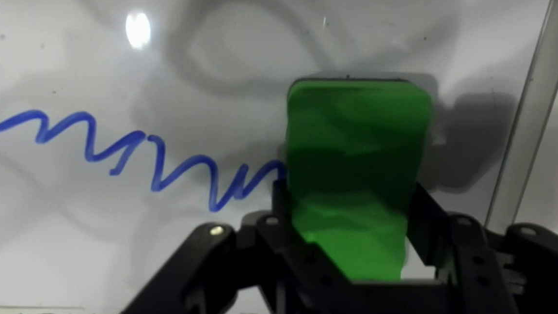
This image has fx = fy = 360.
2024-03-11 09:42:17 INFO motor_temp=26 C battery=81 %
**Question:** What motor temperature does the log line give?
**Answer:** 26 C

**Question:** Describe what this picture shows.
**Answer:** A black robotic gripper holds a green block-shaped eraser against a whiteboard with a blue squiggly line drawn on it.

**Question:** Find the depth of the spot at pixel (474, 158). Reply in plain English.
**Answer:** Roughly 16.5 centimeters from the viewpoint.

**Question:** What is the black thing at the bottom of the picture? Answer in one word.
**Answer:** Gripper

**Question:** What distance is there between the green duster at pixel (357, 166) and the spot at pixel (396, 194)? Reply in plain English.
**Answer:** Approximately 2.1 centimeters.

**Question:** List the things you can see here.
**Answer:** A whiteboard, a blue squiggly line, a green eraser, a black gripper and a metal-coloured strip are in view.

**Question:** Checking: how far is the spot at pixel (180, 112) from the spot at pixel (474, 158)? Reply in plain English.
**Answer:** About 13.8 centimeters, straight-line.

**Question:** Which of these two is further from the camera: the spot at pixel (396, 194), the spot at pixel (6, 227)? Reply in plain English.
**Answer:** The spot at pixel (6, 227) is farther.

